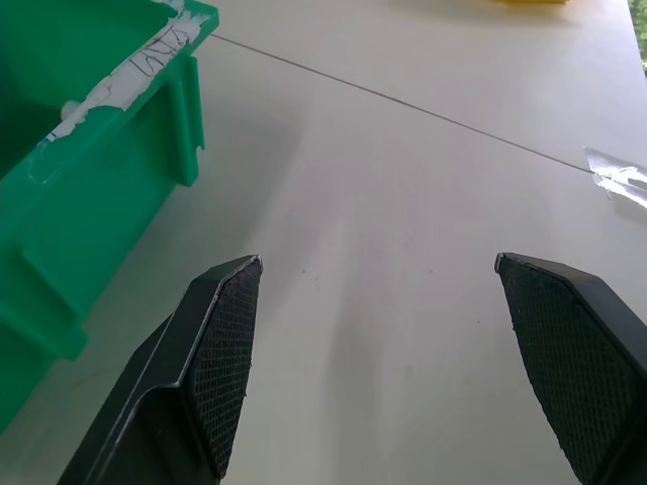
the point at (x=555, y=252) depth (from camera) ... 0.211 m.
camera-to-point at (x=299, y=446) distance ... 0.137 m.
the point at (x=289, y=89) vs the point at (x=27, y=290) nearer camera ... The point at (x=27, y=290).
